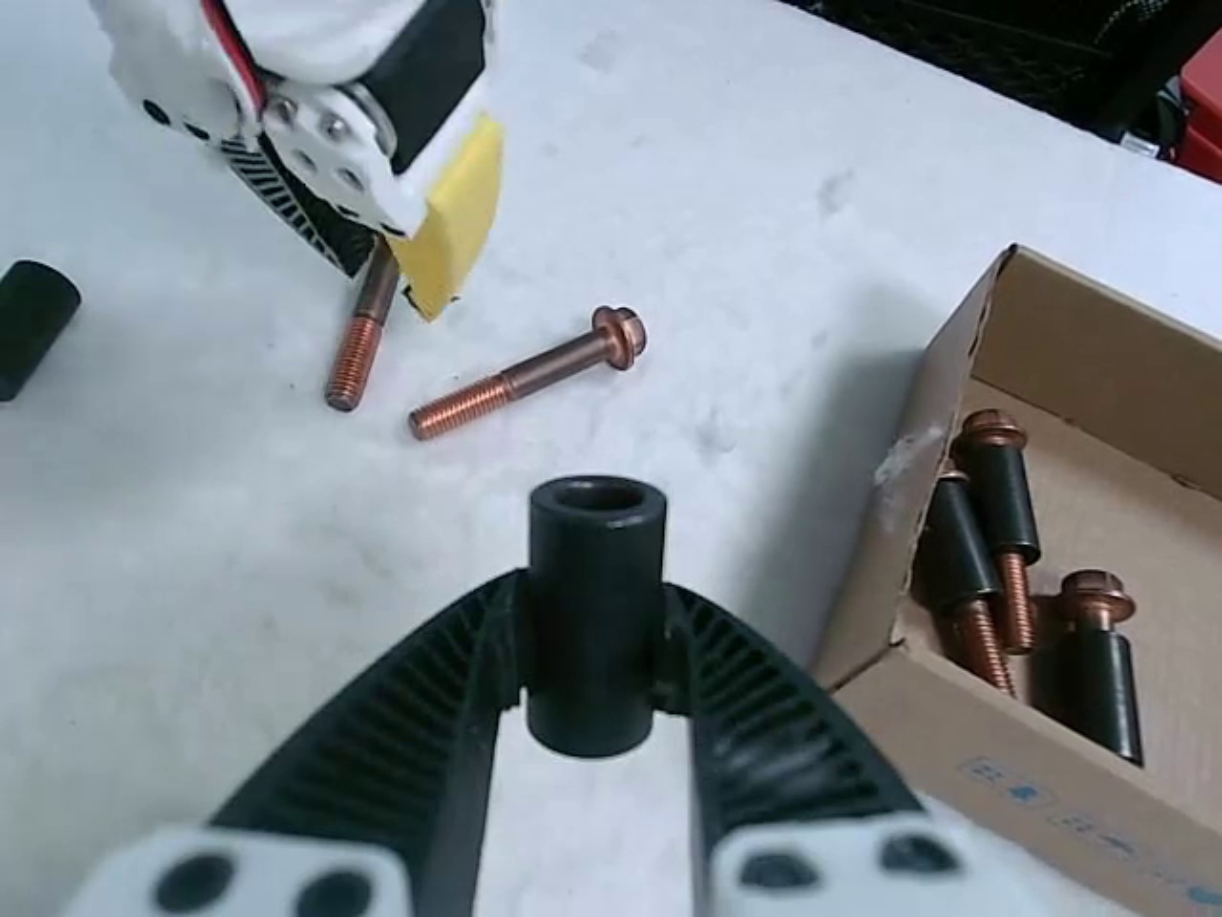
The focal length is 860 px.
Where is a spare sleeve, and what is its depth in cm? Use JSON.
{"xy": [29, 325], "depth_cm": 21.8}
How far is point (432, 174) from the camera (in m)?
0.17
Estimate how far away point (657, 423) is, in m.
0.26
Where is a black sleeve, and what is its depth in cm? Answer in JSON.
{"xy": [596, 537], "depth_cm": 12.0}
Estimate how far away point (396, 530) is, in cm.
22.3
